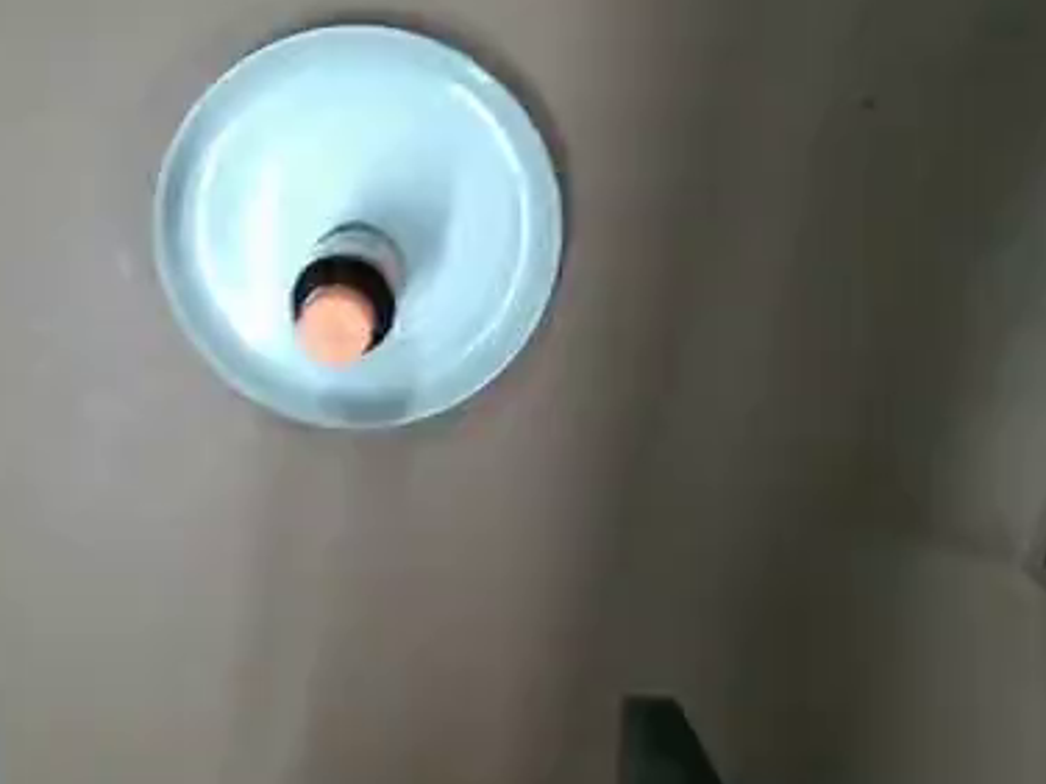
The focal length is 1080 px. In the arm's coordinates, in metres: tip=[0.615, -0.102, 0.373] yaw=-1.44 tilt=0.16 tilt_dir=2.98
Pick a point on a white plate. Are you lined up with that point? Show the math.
White plate: at (371, 126)
Spot straight below the gripper: (393, 278)
Error right in the picture: about -0.012 m
Error up in the picture: about 0.059 m
Picture right, in the arm's axes = (cos(yaw), sin(yaw)) = (cos(-1.44), sin(-1.44)) = (0.130, -0.991)
Picture up, in the arm's axes = (-sin(yaw), cos(yaw)) = (0.991, 0.130)
Move = error right * picture right + error up * picture up = -0.012 * (0.130, -0.991) + 0.059 * (0.991, 0.130) = (0.057, 0.020) m
Goal = tip + move = (0.615, -0.102) + (0.057, 0.020) = (0.672, -0.082) m
Distance to move = sqrt(0.057^2 + 0.020^2) = 0.060 m
Lined up (within 0.02 m)? 0.060 >= 0.02, so no
